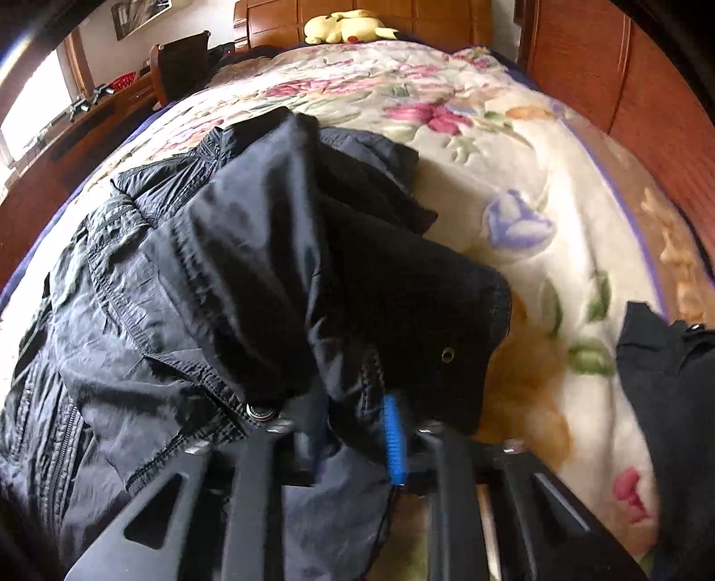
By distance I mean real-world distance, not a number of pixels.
point (583,365) to point (396,121) straight line - 15 in
measured depth of point (396,121) - 13 in
farther object (point (561,452) | point (583,365)) - point (583,365)
lens-to-point (232,236) distance - 4 in
